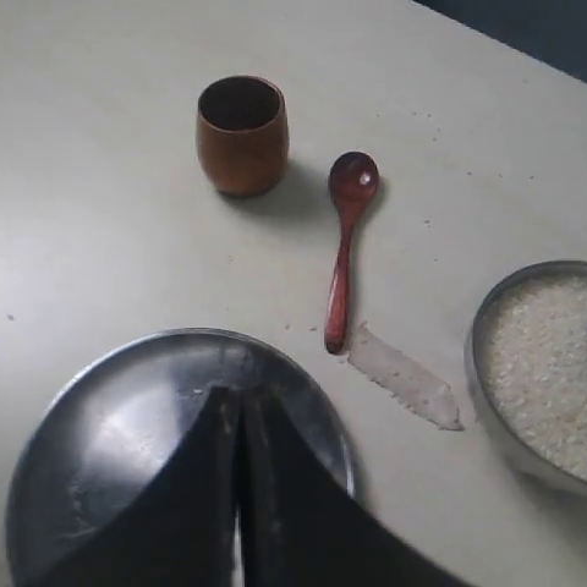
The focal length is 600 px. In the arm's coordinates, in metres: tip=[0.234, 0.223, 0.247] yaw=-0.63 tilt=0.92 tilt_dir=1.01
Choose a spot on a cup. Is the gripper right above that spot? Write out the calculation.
Cup: at (241, 116)
Where the gripper would land: (278, 573)
Error right in the picture ≈ -0.021 m
Error up in the picture ≈ 0.334 m
Picture right, in the arm's axes = (cos(yaw), sin(yaw)) = (cos(-0.63), sin(-0.63)) = (0.808, -0.589)
Picture up, in the arm's axes = (-sin(yaw), cos(yaw)) = (0.589, 0.808)
Move = error right × picture right + error up × picture up = -0.021 × (0.808, -0.589) + 0.334 × (0.589, 0.808) = (0.180, 0.282) m
New position = tip + move = (0.234, 0.223) + (0.180, 0.282) = (0.414, 0.505) m
Distance to move = √(0.180² + 0.282²) = 0.335 m
Lined up (within 0.02 m)? 0.335 ≥ 0.02, so no
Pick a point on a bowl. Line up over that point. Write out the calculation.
Bowl: at (521, 455)
Where the gripper would land: (278, 573)
Error right in the picture ≈ 0.134 m
Error up in the picture ≈ 0.053 m
Picture right, in the arm's axes = (cos(yaw), sin(yaw)) = (cos(-0.63), sin(-0.63)) = (0.808, -0.589)
Picture up, in the arm's axes = (-sin(yaw), cos(yaw)) = (0.589, 0.808)
Move = error right × picture right + error up × picture up = 0.134 × (0.808, -0.589) + 0.053 × (0.589, 0.808) = (0.139, -0.036) m
New position = tip + move = (0.234, 0.223) + (0.139, -0.036) = (0.373, 0.187) m
Distance to move = √(0.139² + (-0.036)²) = 0.144 m
Lined up already (within 0.02 m)? 0.144 ≥ 0.02, so no
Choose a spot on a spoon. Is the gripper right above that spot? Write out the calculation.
Spoon: at (352, 174)
Where the gripper would land: (278, 573)
Error right in the picture ≈ 0.070 m
Error up in the picture ≈ 0.297 m
Picture right, in the arm's axes = (cos(yaw), sin(yaw)) = (cos(-0.63), sin(-0.63)) = (0.808, -0.589)
Picture up, in the arm's axes = (-sin(yaw), cos(yaw)) = (0.589, 0.808)
Move = error right × picture right + error up × picture up = 0.070 × (0.808, -0.589) + 0.297 × (0.589, 0.808) = (0.231, 0.199) m
New position = tip + move = (0.234, 0.223) + (0.231, 0.199) = (0.465, 0.422) m
Distance to move = √(0.231² + 0.199²) = 0.305 m
Lined up (within 0.02 m)? 0.305 ≥ 0.02, so no
